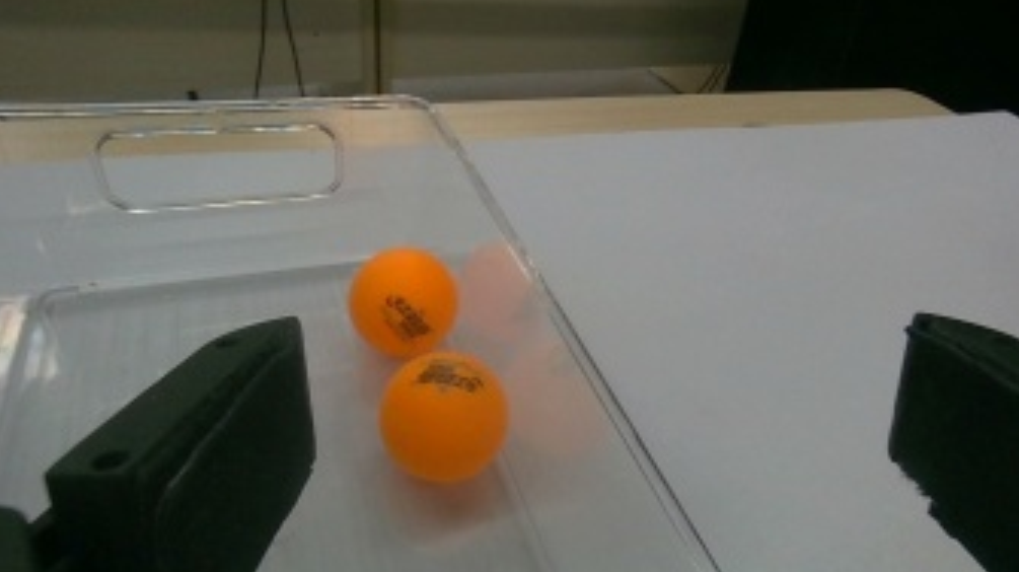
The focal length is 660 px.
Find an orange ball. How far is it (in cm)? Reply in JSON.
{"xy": [442, 415], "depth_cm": 19.1}
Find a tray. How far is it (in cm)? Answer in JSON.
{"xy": [111, 232], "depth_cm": 29.2}
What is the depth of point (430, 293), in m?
0.232
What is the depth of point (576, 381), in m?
0.263
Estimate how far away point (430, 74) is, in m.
1.529
